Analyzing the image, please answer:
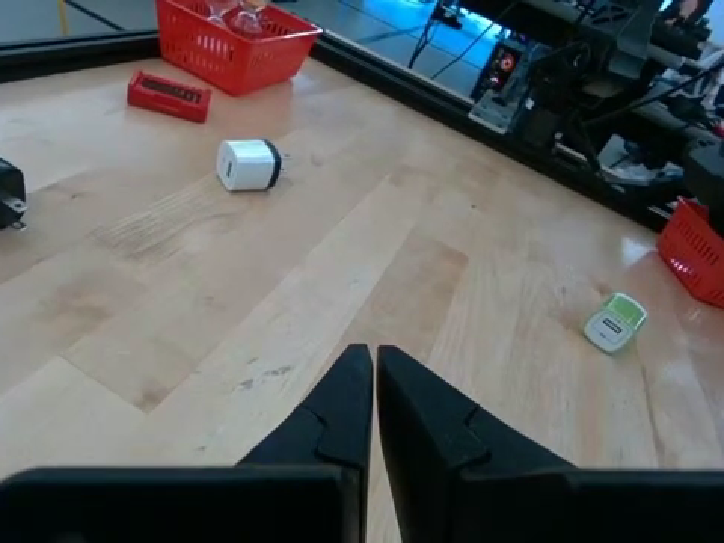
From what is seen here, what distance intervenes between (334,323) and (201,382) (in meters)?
0.084

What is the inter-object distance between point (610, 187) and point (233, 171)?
0.465 m

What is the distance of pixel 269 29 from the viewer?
0.536 meters

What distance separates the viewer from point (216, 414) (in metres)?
0.199

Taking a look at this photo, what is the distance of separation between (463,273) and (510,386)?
0.100m

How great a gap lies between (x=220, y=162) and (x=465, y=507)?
1.015ft

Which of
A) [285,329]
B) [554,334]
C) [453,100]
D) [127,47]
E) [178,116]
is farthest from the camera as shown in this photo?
[453,100]

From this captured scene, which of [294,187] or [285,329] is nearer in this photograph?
[285,329]

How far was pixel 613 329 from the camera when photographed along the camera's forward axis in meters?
0.342

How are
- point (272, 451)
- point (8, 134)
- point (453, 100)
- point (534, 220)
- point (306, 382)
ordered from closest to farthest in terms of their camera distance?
point (272, 451), point (306, 382), point (8, 134), point (534, 220), point (453, 100)

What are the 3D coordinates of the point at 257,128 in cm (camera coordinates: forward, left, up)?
(41.9, 9.1, 12.3)

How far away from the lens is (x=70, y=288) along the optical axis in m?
0.217

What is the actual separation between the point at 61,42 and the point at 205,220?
0.722 feet

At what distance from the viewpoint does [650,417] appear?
0.312 m

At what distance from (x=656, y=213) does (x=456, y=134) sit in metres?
0.248

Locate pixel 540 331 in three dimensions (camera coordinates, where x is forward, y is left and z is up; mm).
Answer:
(339, -120, -40)

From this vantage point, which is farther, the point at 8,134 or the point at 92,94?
the point at 92,94

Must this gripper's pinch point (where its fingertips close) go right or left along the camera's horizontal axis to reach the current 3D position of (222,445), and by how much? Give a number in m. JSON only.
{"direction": "left", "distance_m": 0.058}

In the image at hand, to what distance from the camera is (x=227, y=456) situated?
0.187 meters

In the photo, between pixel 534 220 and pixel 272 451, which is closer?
pixel 272 451

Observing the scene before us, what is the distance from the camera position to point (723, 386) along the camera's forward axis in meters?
0.374

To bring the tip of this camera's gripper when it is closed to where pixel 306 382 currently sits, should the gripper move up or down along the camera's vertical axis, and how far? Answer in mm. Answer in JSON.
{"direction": "down", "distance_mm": 32}

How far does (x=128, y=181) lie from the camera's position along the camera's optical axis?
295 mm

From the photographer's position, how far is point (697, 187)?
17.61 inches

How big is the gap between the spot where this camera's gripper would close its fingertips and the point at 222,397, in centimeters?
11.9

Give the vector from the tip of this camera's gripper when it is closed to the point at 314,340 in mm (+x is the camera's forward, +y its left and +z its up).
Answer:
(143, 27, -15)

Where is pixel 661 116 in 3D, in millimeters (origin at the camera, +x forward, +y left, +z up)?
(876, -513, 266)
